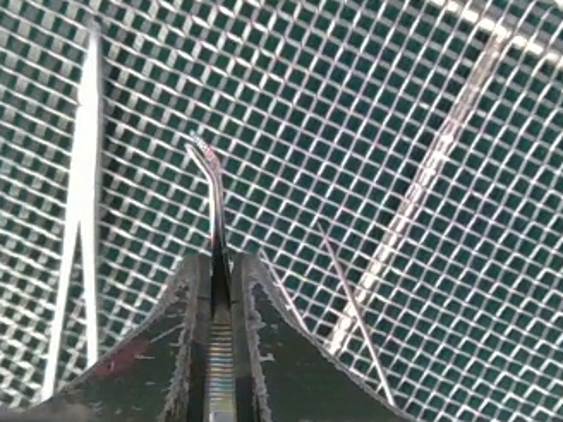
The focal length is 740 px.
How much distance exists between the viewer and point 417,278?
21.9 cm

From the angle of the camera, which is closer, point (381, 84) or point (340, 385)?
point (340, 385)

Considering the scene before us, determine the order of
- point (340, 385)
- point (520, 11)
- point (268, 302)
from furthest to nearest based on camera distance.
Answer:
point (520, 11) > point (268, 302) > point (340, 385)

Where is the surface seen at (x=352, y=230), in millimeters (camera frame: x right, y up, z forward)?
(20, -5, 215)

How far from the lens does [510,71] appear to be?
0.679 feet

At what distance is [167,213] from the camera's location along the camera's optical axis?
213 mm

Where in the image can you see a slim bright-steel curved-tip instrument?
(211, 168)

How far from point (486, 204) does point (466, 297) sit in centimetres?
2.8

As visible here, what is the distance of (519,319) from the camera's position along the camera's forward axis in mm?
225

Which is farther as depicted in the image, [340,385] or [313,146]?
[313,146]

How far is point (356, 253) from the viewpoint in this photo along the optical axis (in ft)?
0.709

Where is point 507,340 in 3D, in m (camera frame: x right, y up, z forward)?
(0.067, -0.038, 0.226)

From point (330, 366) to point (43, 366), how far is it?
0.150m

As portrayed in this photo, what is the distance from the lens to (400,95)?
0.205m

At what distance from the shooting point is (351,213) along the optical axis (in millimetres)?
214

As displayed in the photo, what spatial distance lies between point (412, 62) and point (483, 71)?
20 mm

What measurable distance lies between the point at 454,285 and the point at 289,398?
5.96 inches

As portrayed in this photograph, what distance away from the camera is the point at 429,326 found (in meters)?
0.225
